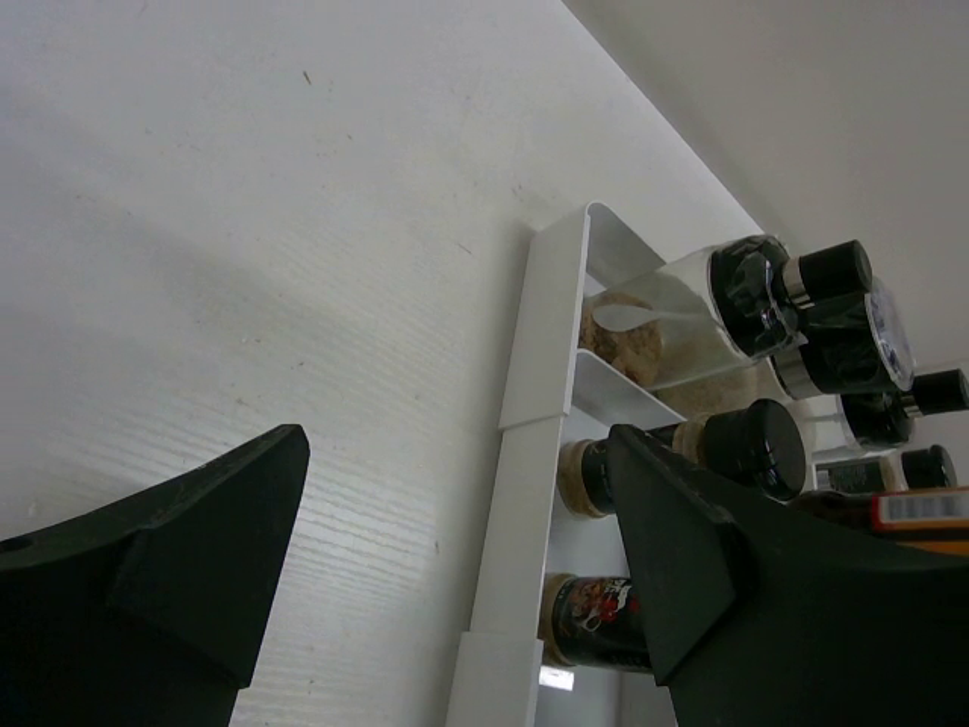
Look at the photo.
* **forward gap from fingertips along the tool axis to the white tray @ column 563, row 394:** 2.9 inches
* **lateral correction for the white tray:** 1.7 inches right
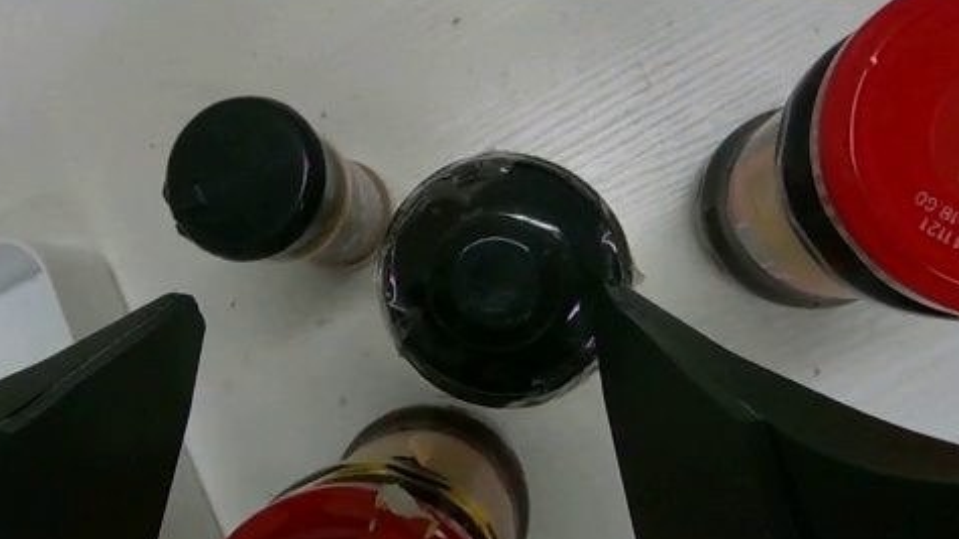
* **forward gap from fingertips along the tool axis to the red-capped jar @ column 899, row 186:** 0.5 inches
* **lateral correction for the red-capped jar @ column 899, row 186:** 3.6 inches right
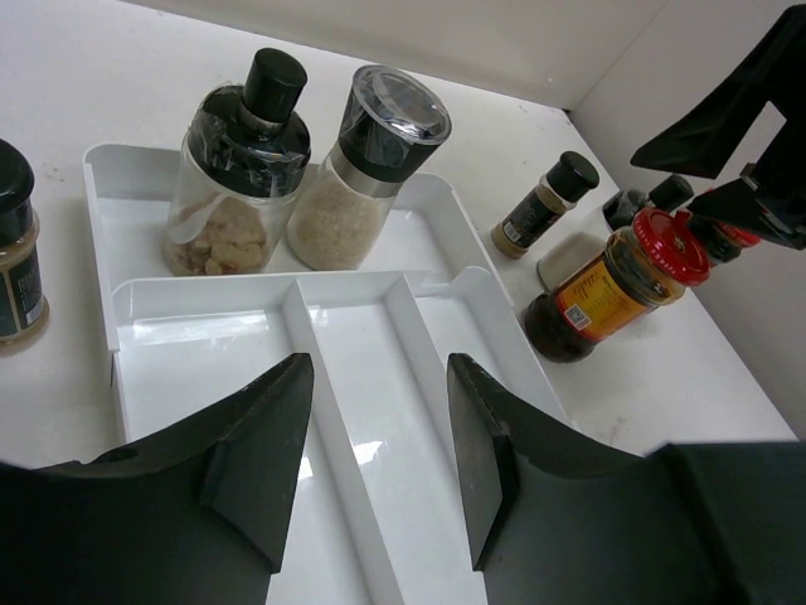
* **forward gap from fingertips along the tool axis to the red-capped jar @ column 647, row 265:** 6.0 inches
* **lateral correction for the red-capped jar @ column 647, row 265:** 7.0 inches right
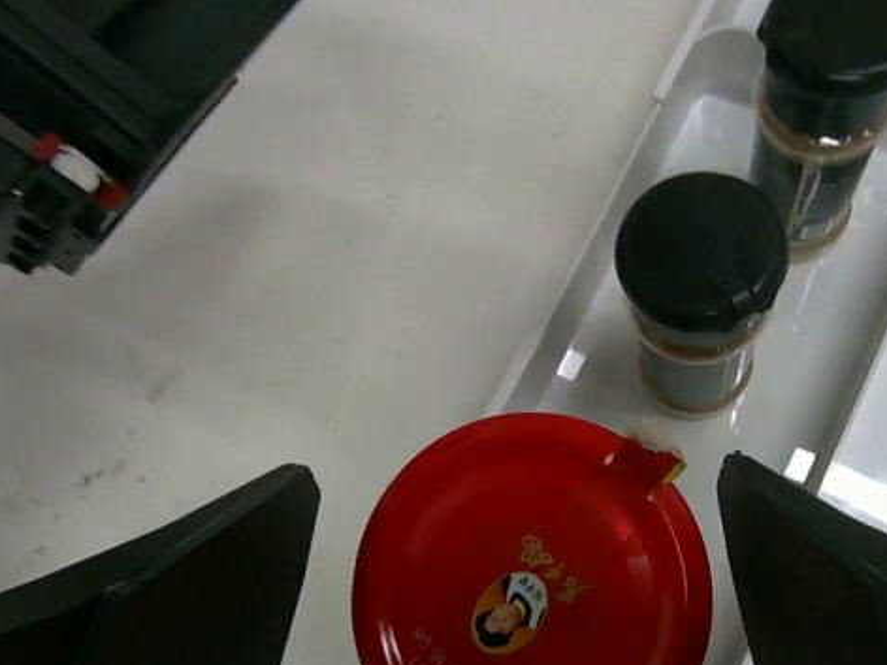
* **forward gap from fingertips along the tool axis to the small black-capped shaker @ column 848, row 25:** 4.0 inches
* **lateral correction for the grey-lidded jar @ column 701, row 242:** 1.7 inches right
